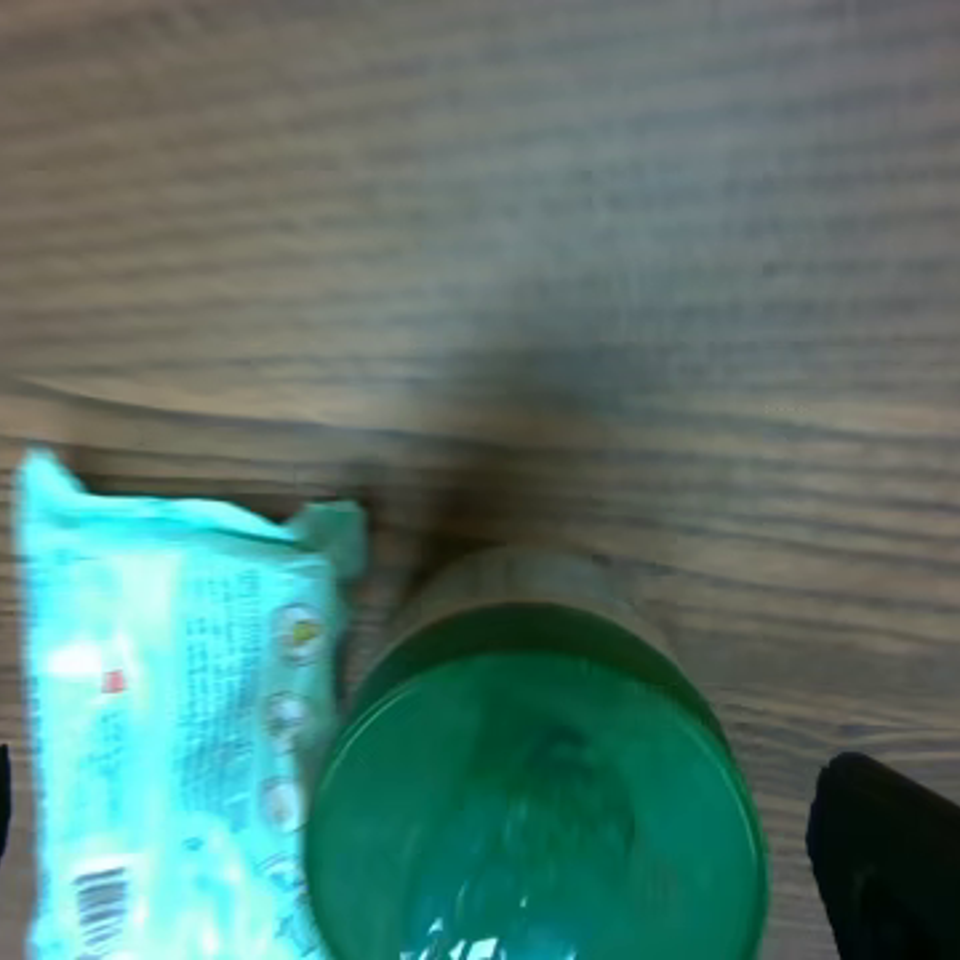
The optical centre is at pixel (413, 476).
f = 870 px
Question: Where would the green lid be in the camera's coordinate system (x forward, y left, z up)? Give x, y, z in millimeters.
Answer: (110, -16, -45)

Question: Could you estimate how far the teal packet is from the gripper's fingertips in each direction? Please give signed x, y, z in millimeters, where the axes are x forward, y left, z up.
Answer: (87, 47, 6)

